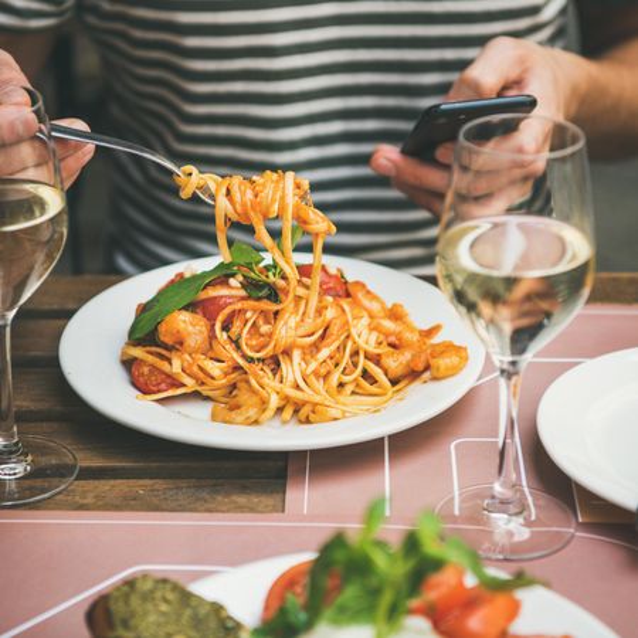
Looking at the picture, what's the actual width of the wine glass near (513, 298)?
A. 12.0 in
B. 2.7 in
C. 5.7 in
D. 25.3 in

B

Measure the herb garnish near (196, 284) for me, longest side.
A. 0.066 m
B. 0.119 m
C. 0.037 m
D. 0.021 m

B

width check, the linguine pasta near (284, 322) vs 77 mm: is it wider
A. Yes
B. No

A

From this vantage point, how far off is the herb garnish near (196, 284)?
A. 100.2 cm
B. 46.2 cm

A

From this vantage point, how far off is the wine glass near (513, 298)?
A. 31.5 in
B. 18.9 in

A

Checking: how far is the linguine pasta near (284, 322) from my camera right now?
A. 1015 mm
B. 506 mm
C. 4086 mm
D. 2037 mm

A

